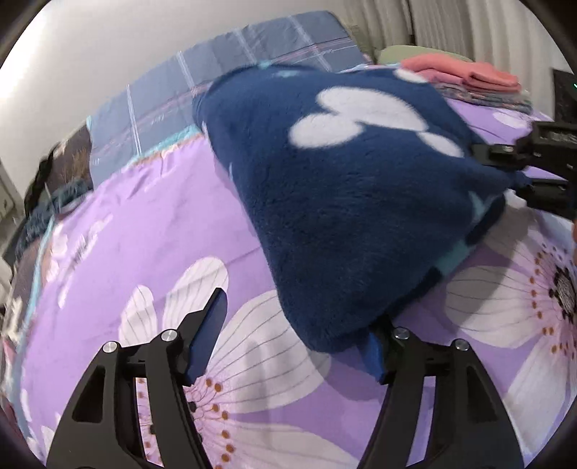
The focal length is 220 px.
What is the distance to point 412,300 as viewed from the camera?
4.56 inches

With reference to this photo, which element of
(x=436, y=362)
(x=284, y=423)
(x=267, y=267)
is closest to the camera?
(x=436, y=362)

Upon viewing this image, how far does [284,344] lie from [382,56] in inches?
53.55

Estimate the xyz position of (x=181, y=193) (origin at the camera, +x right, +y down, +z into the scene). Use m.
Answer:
(-0.137, -0.056, 0.268)

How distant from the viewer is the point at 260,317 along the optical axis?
0.453 feet

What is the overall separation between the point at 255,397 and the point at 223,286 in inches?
3.43

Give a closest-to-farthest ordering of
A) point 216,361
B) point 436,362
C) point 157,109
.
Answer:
point 436,362 → point 216,361 → point 157,109

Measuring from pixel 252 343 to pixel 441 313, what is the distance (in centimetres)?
11.9

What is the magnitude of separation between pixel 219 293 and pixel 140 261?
0.577ft

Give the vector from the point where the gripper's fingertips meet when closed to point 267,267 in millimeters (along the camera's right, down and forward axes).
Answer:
(-13, -11, 34)

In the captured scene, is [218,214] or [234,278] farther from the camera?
[218,214]

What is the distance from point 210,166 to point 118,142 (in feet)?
2.60

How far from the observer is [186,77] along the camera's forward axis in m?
0.74

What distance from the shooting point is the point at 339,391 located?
3.54 inches

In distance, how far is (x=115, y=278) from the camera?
21.7 centimetres

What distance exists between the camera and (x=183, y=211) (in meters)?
0.25

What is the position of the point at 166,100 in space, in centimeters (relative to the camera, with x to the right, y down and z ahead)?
(-51.8, -58.7, 73.6)

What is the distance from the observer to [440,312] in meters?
0.10

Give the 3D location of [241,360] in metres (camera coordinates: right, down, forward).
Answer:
(-0.027, 0.076, 0.120)

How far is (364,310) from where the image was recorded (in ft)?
0.26

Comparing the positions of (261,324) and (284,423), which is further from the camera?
(261,324)

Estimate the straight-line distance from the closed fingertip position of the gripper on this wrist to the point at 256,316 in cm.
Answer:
2.7

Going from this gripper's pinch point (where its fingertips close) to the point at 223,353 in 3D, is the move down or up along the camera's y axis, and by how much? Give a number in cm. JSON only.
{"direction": "down", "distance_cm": 4.1}

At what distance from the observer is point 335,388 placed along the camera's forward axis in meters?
0.09

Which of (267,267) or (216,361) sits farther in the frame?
(267,267)

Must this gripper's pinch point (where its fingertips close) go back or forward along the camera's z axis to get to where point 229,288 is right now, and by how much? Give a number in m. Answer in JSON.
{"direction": "forward", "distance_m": 0.030}

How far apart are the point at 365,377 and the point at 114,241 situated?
0.38 m
